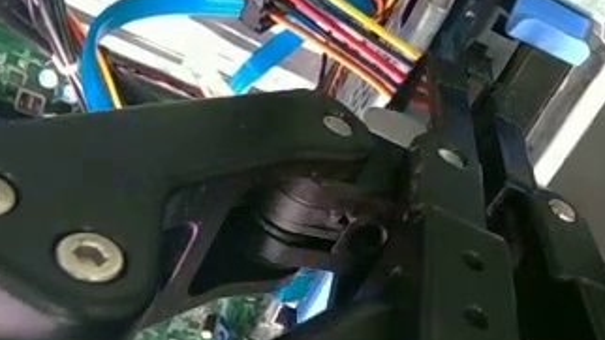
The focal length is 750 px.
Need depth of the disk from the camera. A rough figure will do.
148mm
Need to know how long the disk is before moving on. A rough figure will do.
16mm
